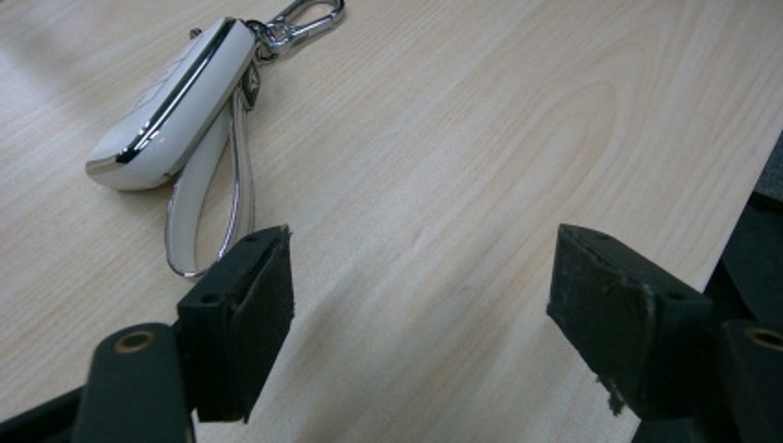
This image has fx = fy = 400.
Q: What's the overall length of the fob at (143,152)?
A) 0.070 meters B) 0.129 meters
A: A
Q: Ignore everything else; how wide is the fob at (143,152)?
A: 0.022 meters
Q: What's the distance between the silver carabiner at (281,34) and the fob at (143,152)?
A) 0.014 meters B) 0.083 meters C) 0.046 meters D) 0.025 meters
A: B
